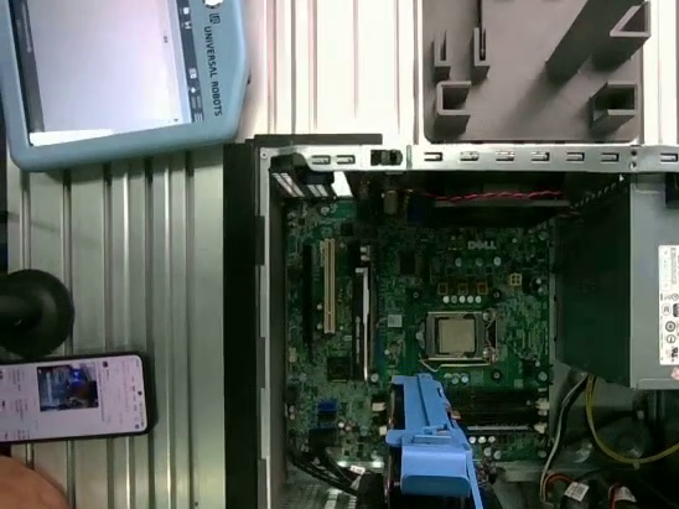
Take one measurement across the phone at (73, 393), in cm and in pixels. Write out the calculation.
Actual span ≈ 7.5 cm
Opposite edges: (71, 358), (77, 437)
Span in pixels = √((77 - 71)² + (437 - 358)²) = 79 px
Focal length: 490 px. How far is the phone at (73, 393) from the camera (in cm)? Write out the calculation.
Depth = focal length · actual span / span in pixels = 490 · 7.5 / 79 = 46.5 cm
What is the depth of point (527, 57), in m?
0.460
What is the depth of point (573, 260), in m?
0.420
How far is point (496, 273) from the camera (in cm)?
45.6
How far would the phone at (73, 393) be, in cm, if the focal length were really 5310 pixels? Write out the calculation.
Depth = focal length · actual span / span in pixels = 5310 · 7.5 / 79 = 504.1 cm
